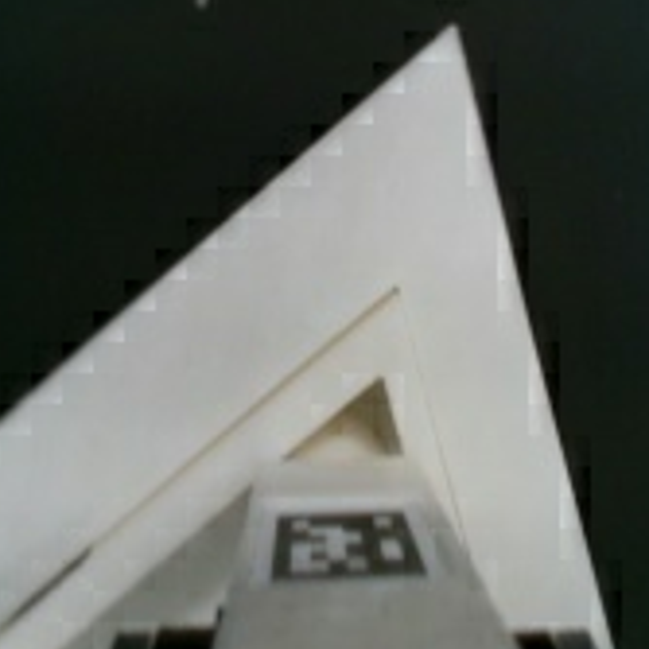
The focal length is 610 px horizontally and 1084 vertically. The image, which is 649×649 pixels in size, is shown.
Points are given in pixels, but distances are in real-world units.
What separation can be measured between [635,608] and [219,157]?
114 mm

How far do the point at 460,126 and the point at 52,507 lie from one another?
8.9 cm

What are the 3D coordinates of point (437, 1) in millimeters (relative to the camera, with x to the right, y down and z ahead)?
(25, -40, 136)

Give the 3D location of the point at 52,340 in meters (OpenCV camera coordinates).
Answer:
(-0.065, 0.002, 0.147)

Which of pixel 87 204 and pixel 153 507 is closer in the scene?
pixel 153 507

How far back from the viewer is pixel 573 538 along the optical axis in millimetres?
116

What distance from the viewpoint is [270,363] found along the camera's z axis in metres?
0.117

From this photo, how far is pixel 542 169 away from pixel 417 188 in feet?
0.135

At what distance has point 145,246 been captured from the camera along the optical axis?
0.144m

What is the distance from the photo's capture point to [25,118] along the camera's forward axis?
14.4 cm

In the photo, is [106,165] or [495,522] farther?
[106,165]

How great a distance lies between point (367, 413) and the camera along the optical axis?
0.118 meters

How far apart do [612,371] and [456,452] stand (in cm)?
4.8

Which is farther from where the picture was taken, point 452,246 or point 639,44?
point 639,44

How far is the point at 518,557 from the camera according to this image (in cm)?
11.7

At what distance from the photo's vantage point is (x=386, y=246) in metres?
0.114

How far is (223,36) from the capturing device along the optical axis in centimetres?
14.0

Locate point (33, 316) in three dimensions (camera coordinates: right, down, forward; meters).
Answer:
(-0.070, -0.001, 0.147)

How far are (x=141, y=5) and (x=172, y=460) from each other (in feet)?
0.200

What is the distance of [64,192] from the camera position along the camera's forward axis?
144mm

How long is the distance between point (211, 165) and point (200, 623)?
62 mm
